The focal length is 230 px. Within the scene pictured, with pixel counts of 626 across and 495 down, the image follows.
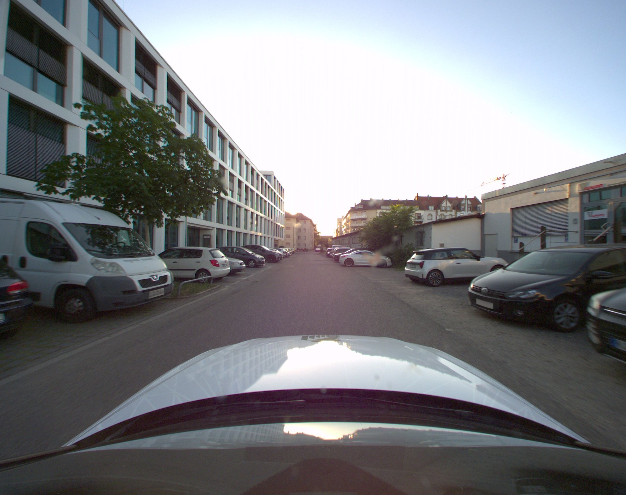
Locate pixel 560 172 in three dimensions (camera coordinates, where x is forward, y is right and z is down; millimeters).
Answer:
(11280, 11733, -3501)

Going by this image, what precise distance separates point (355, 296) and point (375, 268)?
10.3m

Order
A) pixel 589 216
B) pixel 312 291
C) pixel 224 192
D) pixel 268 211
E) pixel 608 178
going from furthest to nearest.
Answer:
pixel 268 211
pixel 589 216
pixel 608 178
pixel 224 192
pixel 312 291

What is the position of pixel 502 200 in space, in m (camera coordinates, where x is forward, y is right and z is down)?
(14.50, 11.49, -2.81)

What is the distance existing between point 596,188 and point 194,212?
16829mm

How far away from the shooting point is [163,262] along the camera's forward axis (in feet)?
20.5

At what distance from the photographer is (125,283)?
4.83 metres

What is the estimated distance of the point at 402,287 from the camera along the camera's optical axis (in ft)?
28.7

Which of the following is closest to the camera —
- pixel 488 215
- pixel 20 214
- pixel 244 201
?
pixel 20 214

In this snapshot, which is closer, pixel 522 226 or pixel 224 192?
pixel 224 192

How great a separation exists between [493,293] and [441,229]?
39.9ft

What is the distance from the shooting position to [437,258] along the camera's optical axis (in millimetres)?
9046

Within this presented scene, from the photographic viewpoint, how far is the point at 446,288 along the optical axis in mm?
8273

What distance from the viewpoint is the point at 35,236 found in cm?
488

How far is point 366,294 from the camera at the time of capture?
740cm

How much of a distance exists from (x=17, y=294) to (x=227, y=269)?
22.6 ft

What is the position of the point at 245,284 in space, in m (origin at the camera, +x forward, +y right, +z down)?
(9.80, -3.01, 1.56)

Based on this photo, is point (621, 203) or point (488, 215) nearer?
point (621, 203)

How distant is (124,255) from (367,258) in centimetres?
1567

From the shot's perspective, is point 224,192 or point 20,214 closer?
point 20,214

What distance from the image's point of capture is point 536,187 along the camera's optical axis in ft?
41.1

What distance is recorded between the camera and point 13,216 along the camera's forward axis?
4.78 meters

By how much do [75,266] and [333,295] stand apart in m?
6.05
